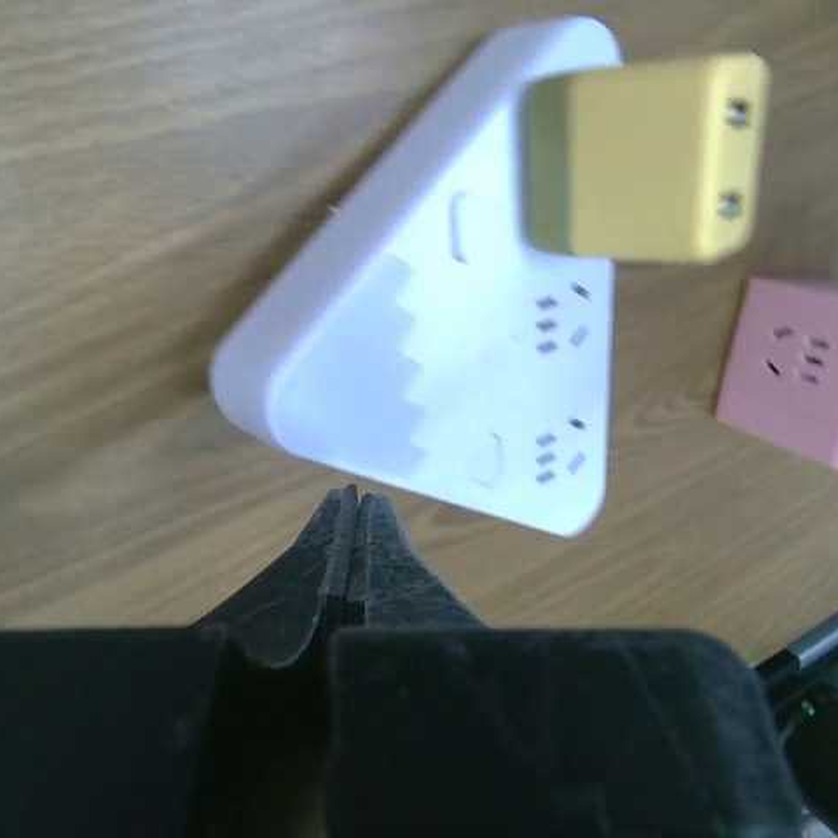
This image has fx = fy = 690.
What's the actual width across the plug at pixel (645, 152)? (Unit: cm) 5.1
So how far away from us is the plug at pixel (645, 152) in this picture? (Unit: cm) 14.4
